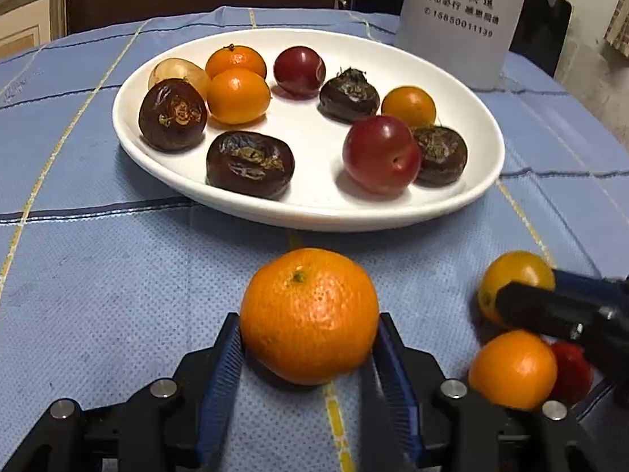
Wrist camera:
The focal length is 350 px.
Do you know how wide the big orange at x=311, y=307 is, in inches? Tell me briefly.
1.7 in, roughly.
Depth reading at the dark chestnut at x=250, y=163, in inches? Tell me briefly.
Estimated at 6.2 in.
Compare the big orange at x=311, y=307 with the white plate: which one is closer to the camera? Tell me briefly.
the big orange
